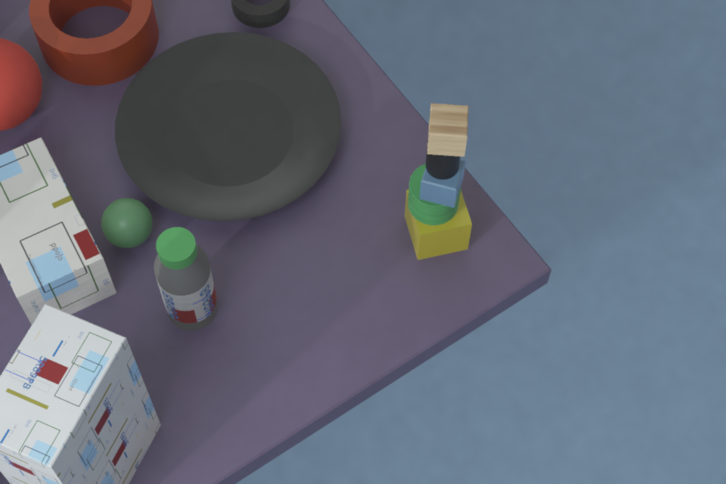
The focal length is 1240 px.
Relative to the camera, the plate at (228, 126) sits at a depth of 1125 millimetres.
Relative to the camera, the bottle at (184, 280) sits at a depth of 959 millimetres.
Relative to the camera, the block at (448, 129) sits at a depth of 924 millimetres.
Ranking pixel (70, 370) and pixel (187, 155) by depth, the farther comes out as pixel (187, 155).
The range offset of pixel (545, 364) beyond pixel (116, 42) is 675 millimetres.
Of pixel (64, 318) and pixel (221, 105), the camera is closer to pixel (64, 318).
Relative to the camera, pixel (231, 168) sits at a depth of 1104 millimetres.
